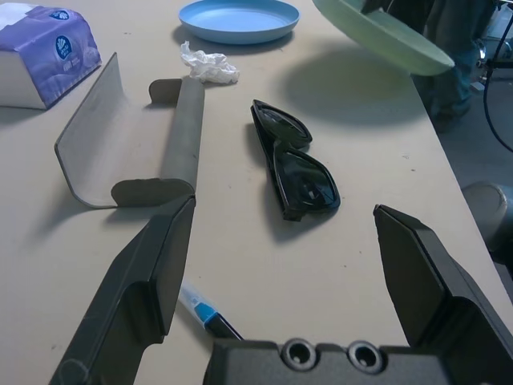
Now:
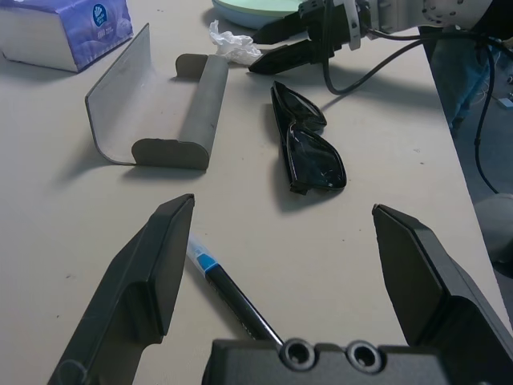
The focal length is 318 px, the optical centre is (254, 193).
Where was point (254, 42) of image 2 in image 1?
[228, 59]
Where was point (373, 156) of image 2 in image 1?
[363, 168]
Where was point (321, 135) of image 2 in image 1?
[308, 152]
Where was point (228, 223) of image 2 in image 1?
[222, 261]
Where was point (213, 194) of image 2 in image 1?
[203, 230]
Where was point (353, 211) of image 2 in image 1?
[351, 232]
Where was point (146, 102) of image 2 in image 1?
[122, 135]
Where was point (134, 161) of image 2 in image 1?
[115, 204]
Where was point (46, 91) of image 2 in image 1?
[13, 133]
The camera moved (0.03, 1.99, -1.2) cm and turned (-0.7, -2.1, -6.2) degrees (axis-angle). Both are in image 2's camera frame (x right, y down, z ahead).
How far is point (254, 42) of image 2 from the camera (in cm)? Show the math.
Same point in image 1: (228, 59)
Lens distortion: small
Corrected for the turn = (228, 59) rotated by (0.7, 2.1, 6.2) degrees = (254, 53)
Shift in y = 53 - 42 = 11 px
Pixels from centre = 53 - 193 = -140 px
Depth = (focal length * move down - pixels from centre * move ahead) / shift = (318 * 1.99 - (-140) * (-1.2)) / 11 = (632.82 - 168) / 11 = 464.82 / 11 = 42.3 cm
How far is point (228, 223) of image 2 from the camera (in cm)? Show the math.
Same point in image 1: (222, 261)
Lens distortion: small
Corrected for the turn = (222, 261) rotated by (0.7, 2.1, 6.2) degrees = (227, 254)
Shift in y = 254 - 223 = 31 px
Pixels from centre = 254 - 193 = 61 px
Depth = (focal length * move down - pixels from centre * move ahead) / shift = (318 * 1.99 - 61 * (-1.2)) / 31 = (632.82 - (-73.2)) / 31 = 706.02 / 31 = 22.8 cm
